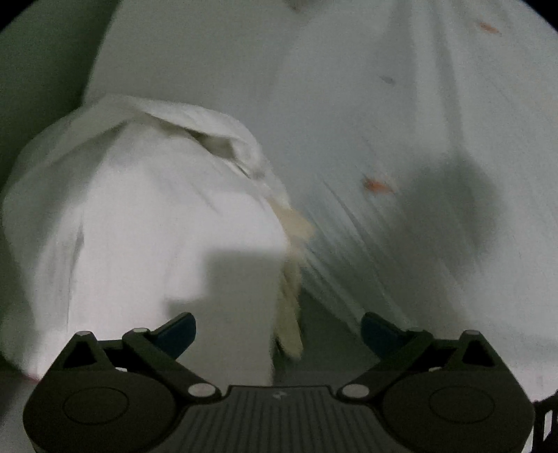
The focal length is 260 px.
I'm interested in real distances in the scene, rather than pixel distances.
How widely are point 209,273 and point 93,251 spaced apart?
0.130 m

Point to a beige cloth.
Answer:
(291, 279)

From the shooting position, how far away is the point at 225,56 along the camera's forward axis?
299 millimetres

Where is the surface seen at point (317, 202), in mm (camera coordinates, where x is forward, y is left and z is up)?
(613, -91, 123)

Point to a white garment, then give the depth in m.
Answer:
(146, 223), 0.243 m

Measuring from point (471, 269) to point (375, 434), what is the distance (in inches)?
22.71

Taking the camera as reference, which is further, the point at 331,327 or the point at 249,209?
the point at 331,327

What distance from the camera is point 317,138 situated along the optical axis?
0.563 meters

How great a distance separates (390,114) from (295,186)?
0.947 ft

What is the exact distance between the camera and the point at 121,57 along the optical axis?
19.4cm

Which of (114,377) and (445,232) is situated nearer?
(114,377)

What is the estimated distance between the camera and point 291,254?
1.049 ft

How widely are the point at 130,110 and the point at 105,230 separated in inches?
5.61

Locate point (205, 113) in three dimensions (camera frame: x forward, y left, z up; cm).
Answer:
(31.5, 10.4, 19.6)

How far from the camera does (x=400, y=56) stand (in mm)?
411

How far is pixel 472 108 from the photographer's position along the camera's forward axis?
37.3cm

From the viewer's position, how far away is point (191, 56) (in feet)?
0.834

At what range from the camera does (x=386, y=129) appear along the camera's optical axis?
1.589ft

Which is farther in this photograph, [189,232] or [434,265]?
[434,265]
